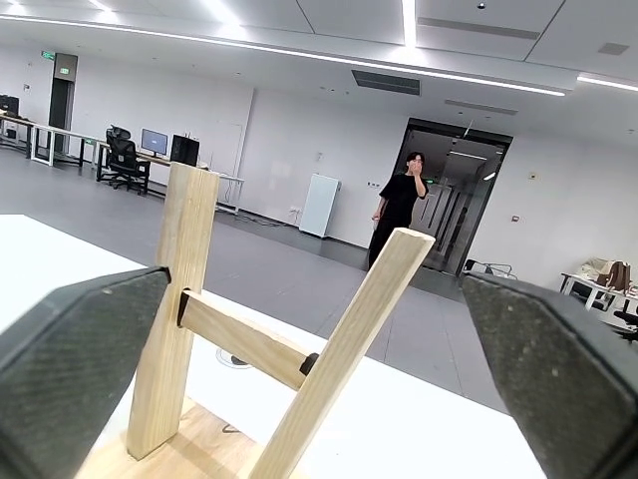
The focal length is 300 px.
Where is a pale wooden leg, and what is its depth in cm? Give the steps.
Location: (191, 197)
Endpoints: (149, 452), (196, 168)
Span in the image = √((196 − 149)² + (452 − 168)²) = 288 px
Actual span ≈ 20.7 cm
Depth = focal length × actual span ÷ span in the image = 300 × 20.7 ÷ 288 = 21.6 cm
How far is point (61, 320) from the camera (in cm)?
5.5
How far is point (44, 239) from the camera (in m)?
0.607
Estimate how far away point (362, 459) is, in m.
0.297
